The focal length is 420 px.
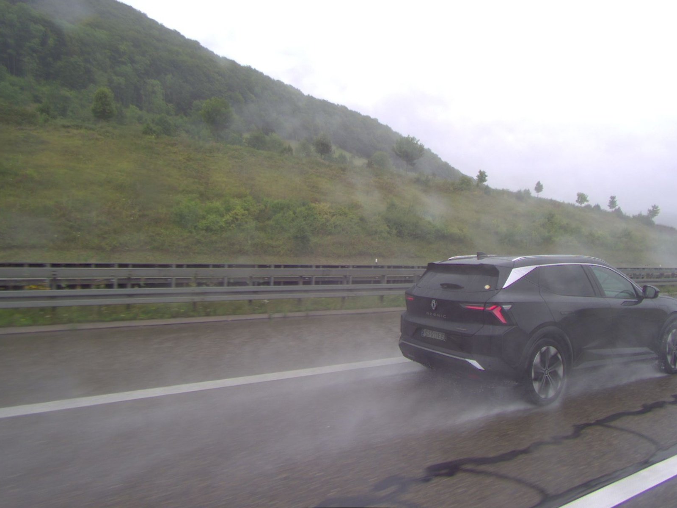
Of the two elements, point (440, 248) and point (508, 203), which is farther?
point (508, 203)

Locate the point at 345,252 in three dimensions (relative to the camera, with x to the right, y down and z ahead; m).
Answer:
(0.62, -0.16, 37.60)

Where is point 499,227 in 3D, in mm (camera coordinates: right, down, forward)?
(20896, -3219, 53305)

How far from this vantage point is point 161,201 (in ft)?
122

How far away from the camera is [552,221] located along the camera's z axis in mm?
67401

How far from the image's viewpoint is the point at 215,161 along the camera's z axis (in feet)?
170

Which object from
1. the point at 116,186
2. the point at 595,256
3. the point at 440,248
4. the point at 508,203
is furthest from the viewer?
the point at 508,203

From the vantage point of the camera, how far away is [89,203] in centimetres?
3287

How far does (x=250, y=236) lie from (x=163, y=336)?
26351 millimetres

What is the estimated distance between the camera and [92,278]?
930cm

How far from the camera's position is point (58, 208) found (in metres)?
31.0

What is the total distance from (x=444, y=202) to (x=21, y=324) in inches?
2370

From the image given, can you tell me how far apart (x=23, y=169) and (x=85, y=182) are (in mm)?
4491

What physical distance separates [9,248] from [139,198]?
25.9m

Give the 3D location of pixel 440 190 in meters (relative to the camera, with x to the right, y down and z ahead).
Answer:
(17.18, -10.22, 69.73)

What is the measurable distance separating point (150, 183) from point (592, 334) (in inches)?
1640

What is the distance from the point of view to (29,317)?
8298mm

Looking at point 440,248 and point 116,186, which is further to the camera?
point 440,248

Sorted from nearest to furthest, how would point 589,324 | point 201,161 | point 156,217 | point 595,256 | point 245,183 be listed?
point 589,324 < point 156,217 < point 245,183 < point 201,161 < point 595,256

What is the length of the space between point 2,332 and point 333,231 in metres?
33.3

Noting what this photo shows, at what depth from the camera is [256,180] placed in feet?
161

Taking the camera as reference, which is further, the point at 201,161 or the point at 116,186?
the point at 201,161

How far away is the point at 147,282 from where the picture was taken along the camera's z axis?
35.7 feet
